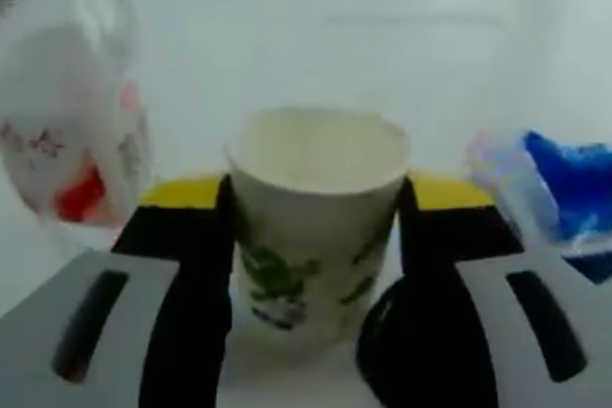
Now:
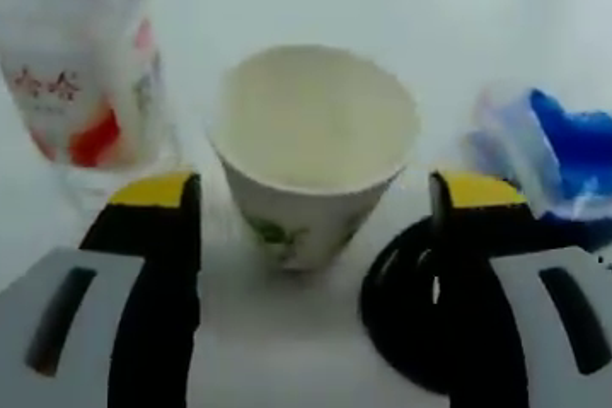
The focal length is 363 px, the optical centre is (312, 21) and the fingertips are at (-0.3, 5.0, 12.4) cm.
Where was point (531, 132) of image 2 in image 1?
[527, 175]
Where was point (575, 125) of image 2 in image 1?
[572, 163]
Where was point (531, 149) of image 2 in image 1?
[527, 192]
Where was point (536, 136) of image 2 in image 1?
[533, 178]
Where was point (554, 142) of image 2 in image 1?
[551, 183]
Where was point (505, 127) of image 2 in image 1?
[500, 171]
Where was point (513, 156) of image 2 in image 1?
[509, 200]
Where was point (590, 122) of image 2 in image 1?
[587, 157]
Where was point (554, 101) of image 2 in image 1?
[551, 142]
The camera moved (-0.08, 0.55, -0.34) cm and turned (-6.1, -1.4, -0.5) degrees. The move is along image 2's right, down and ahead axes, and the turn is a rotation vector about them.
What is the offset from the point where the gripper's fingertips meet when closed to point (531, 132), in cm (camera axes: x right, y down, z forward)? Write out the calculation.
In image 1: (527, 175)
Lens distortion: too large to triangulate
Estimated depth ≈ 14.6 cm
Right of the camera ≈ 10.6 cm
Down from the camera ≈ 5.3 cm
From the fingertips = (right, down, depth) − fingertips = (10.6, 5.3, 14.6) − (-0.3, 5.0, 12.4) = (10.9, 0.3, 2.2) cm
Would the fingertips close on that exact spot? no
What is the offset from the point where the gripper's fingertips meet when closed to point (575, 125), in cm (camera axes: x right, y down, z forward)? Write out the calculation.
In image 1: (572, 163)
Lens distortion: too large to triangulate
Estimated depth ≈ 14.7 cm
Right of the camera ≈ 13.8 cm
Down from the camera ≈ 5.4 cm
From the fingertips = (right, down, depth) − fingertips = (13.8, 5.4, 14.7) − (-0.3, 5.0, 12.4) = (14.1, 0.4, 2.3) cm
Would the fingertips close on that exact spot? no
